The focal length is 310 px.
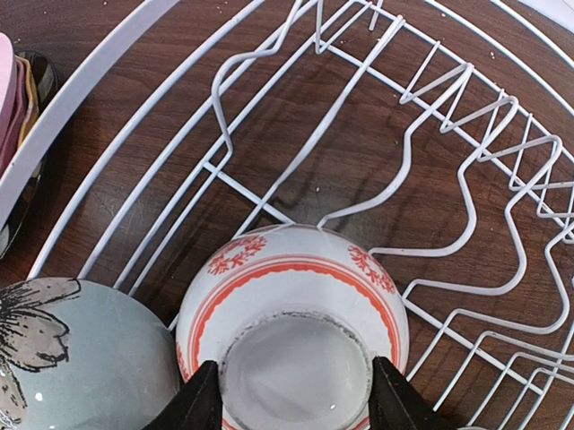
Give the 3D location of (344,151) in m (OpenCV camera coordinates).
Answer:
(0.034, -0.039, 0.190)

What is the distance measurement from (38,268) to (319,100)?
189 millimetres

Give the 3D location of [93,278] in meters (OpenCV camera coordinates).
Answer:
(-0.134, 0.044, 0.173)

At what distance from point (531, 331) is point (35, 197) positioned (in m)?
0.396

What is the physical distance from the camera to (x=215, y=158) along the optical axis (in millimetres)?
188

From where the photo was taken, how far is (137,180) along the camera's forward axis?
186mm

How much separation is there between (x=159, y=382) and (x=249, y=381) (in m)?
0.052

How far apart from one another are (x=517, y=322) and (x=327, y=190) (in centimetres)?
16.9

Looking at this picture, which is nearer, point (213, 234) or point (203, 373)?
point (203, 373)

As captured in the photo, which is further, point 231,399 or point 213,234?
point 213,234

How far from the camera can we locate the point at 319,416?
83mm

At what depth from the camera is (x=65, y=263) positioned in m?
0.175

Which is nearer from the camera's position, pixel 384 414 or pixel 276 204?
pixel 384 414

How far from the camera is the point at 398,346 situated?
4.26 inches

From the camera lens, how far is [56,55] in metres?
0.213

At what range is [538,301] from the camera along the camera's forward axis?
0.553 ft

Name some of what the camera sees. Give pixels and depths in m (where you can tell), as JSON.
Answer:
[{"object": "dish rack", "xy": [471, 211]}, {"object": "upturned red bowl", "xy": [292, 296], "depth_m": 0.100}]

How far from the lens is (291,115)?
19.5cm
